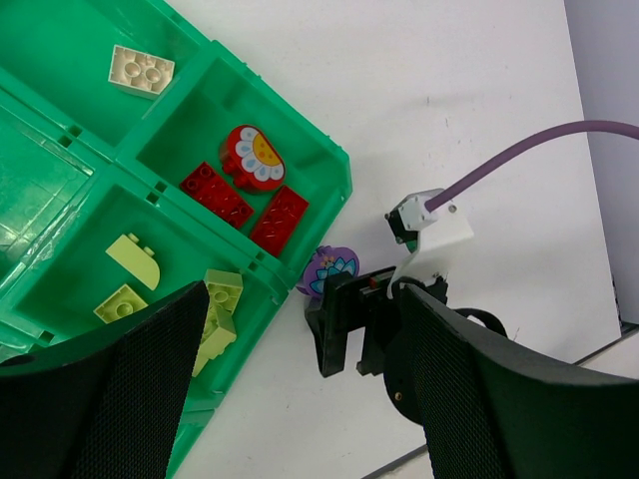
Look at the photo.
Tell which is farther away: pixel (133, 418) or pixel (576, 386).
pixel (133, 418)
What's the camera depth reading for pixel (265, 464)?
386 millimetres
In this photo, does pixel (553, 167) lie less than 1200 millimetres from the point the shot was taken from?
yes
